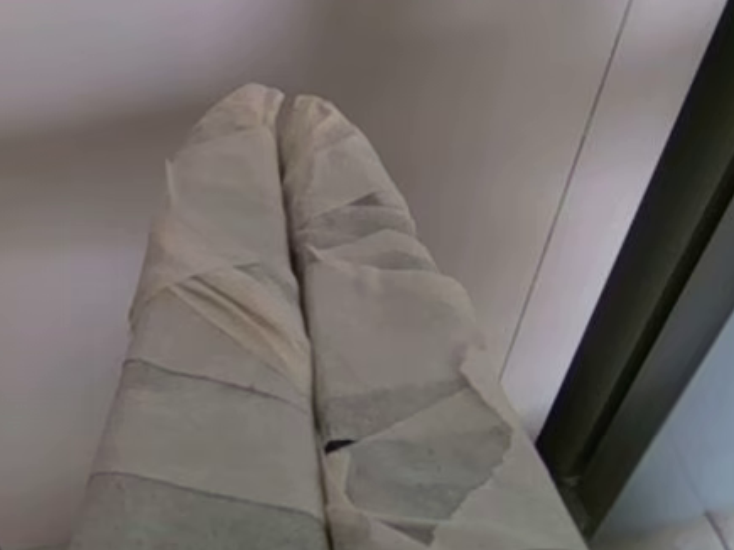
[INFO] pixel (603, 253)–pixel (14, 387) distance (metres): 0.458
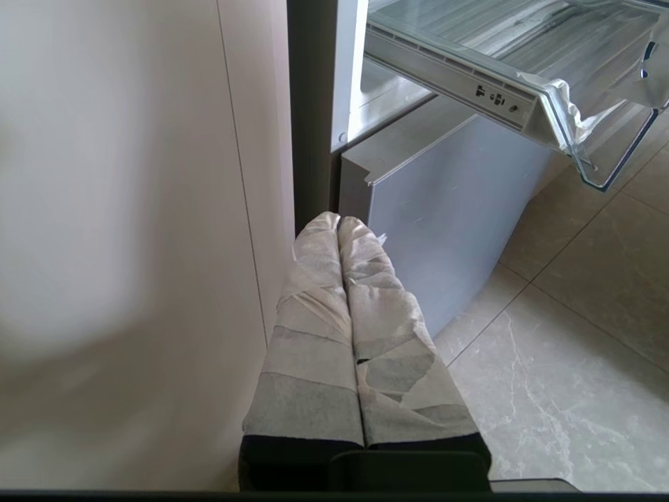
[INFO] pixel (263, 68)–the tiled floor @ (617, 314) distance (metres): 1.348
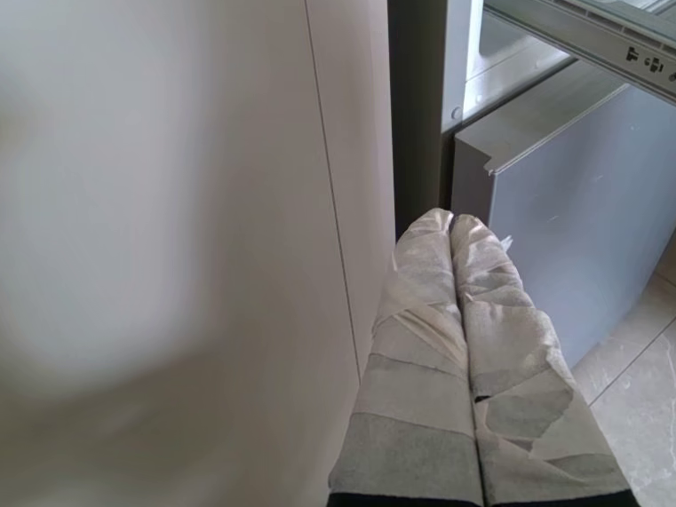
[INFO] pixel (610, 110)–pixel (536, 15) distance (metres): 0.144
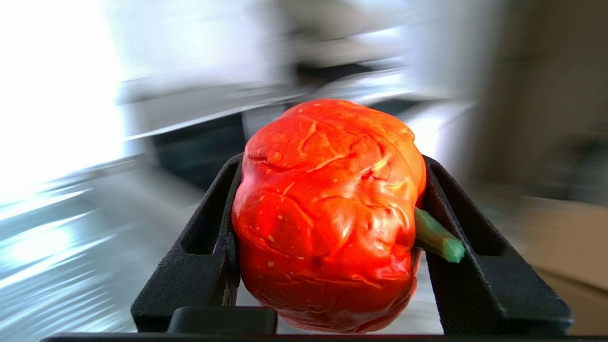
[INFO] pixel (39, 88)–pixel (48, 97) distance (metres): 0.015
